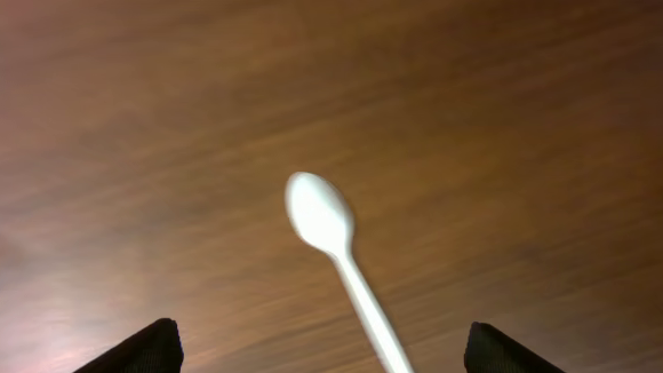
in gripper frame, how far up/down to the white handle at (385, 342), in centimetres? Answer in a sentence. The up/down offset of the white handle at (385, 342) from the tool axis, in the tool frame, is 11.5 cm down.
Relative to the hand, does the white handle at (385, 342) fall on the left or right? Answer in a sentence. Relative to the end effector, the white handle at (385, 342) falls on the right.
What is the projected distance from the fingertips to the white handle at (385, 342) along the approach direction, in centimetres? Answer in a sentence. Projected onto the approach axis, the distance from the fingertips to the white handle at (385, 342) comes to 11.3 cm.
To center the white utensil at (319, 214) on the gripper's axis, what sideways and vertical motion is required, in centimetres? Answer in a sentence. The sideways and vertical offset from the gripper's axis to the white utensil at (319, 214) is 0.3 cm to the left and 4.8 cm down.
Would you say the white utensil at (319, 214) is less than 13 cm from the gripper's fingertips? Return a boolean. false
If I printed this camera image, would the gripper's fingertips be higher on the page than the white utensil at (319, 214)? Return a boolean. False.
